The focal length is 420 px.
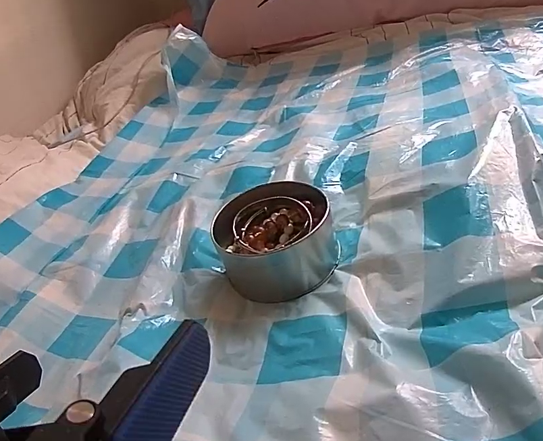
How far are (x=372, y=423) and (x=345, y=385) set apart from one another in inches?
1.33

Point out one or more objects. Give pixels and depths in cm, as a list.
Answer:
- jewelry (267, 225): 34.8 cm

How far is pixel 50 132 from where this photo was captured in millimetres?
848

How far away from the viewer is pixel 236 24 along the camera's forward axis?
950 mm

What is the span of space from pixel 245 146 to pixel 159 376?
50.3 centimetres

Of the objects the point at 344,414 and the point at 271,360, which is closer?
the point at 344,414

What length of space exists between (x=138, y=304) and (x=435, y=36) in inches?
28.53

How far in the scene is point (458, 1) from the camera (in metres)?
0.757

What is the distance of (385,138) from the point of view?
44.3 centimetres

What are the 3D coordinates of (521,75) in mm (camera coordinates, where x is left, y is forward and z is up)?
(-348, 491, 213)

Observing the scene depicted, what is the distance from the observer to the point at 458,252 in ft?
0.871

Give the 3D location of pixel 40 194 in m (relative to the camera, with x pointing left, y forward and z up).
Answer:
(0.343, 0.538, 0.033)

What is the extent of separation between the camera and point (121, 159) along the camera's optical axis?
25.70 inches

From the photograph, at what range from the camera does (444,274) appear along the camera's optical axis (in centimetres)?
26.1

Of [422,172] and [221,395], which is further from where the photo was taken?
[422,172]

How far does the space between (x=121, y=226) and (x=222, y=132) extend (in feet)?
0.881

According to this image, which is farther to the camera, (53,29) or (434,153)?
(53,29)

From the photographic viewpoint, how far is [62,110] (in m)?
0.958
